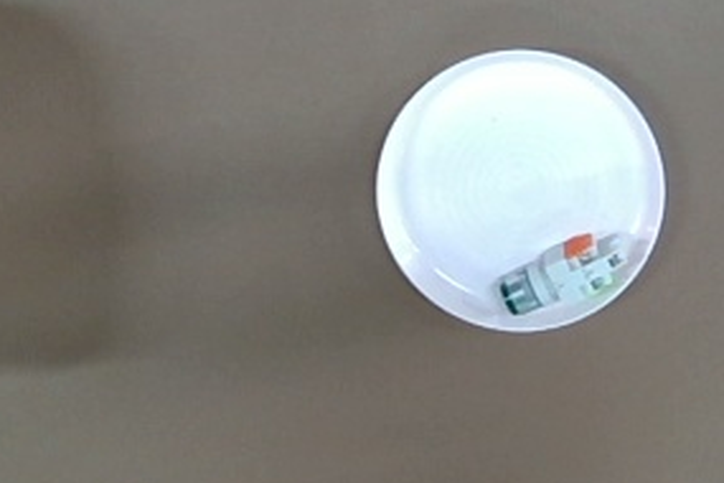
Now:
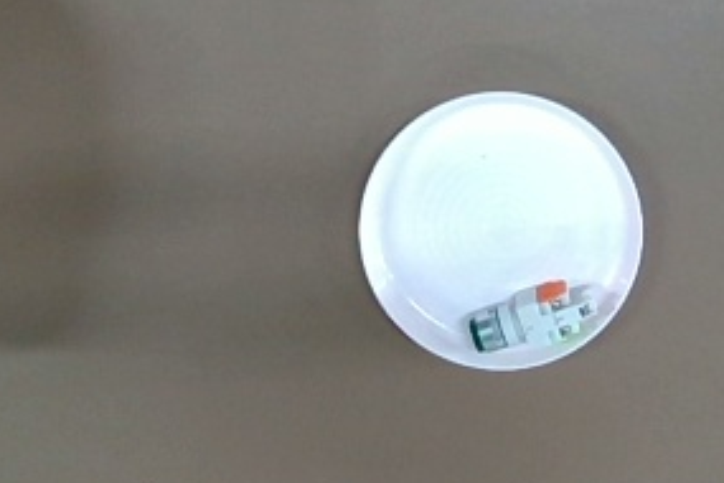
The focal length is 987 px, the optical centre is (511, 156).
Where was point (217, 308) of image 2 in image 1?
[249, 303]
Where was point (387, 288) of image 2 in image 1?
[413, 262]
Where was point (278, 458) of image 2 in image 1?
[329, 443]
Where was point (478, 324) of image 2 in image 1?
[509, 287]
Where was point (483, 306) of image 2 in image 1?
[512, 268]
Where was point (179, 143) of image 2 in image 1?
[188, 144]
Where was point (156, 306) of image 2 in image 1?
[189, 308]
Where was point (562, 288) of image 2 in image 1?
[589, 241]
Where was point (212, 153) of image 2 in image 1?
[222, 150]
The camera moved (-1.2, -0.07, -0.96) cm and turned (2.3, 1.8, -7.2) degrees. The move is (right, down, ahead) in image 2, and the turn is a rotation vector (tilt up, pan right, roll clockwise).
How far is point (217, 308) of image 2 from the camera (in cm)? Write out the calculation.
Same point in image 1: (249, 303)
Lens distortion: small
With the camera's turn undone = (249, 303) rotated by (-2.3, -1.8, 7.2) degrees = (195, 309)
Parallax in x = 195 - 217 = -22 px
Pixels from centre = 195 - 511 = -316 px
Depth = (focal length · move right - pixels from centre · move ahead) / parallax = (987 · (-1.2) - (-316) · (-0.96)) / (-22) = (-1184.4 - 303.36) / (-22) = -1487.76 / (-22) = 67.6 cm
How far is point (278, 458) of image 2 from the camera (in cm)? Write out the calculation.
Same point in image 1: (329, 443)
Lens distortion: small
With the camera's turn undone = (329, 443) rotated by (-2.3, -1.8, 7.2) degrees = (257, 461)
Parallax in x = 257 - 278 = -21 px
Pixels from centre = 257 - 511 = -254 px
Depth = (focal length · move right - pixels from centre · move ahead) / parallax = (987 · (-1.2) - (-254) · (-0.96)) / (-21) = (-1184.4 - 243.84) / (-21) = -1428.24 / (-21) = 68.0 cm
